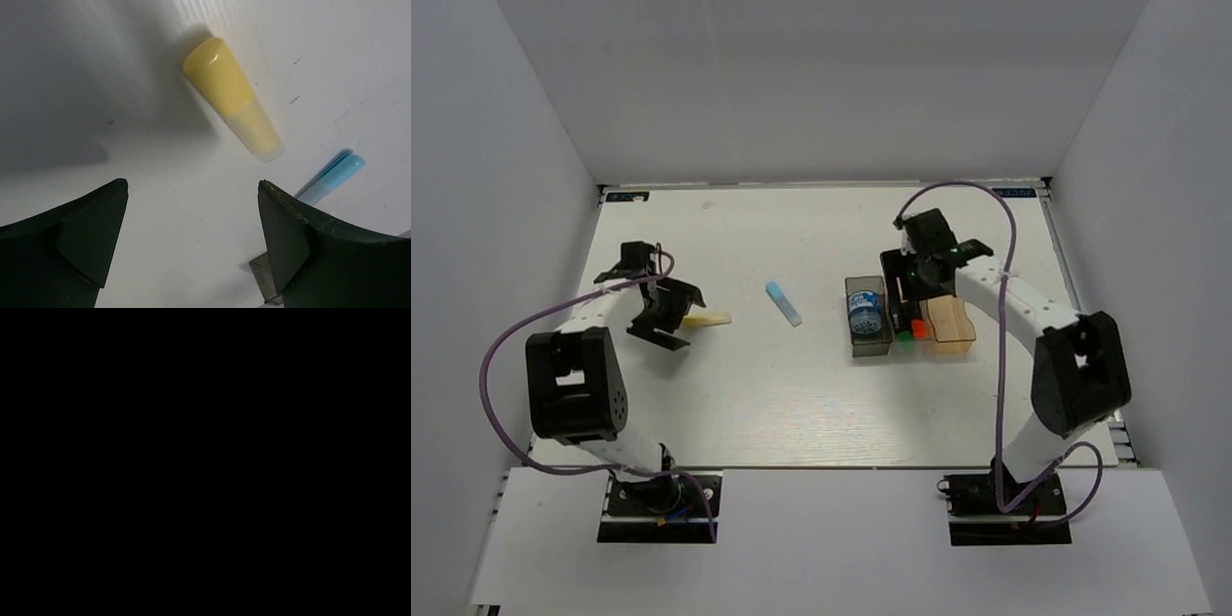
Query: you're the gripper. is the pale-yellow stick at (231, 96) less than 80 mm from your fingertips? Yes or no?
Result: yes
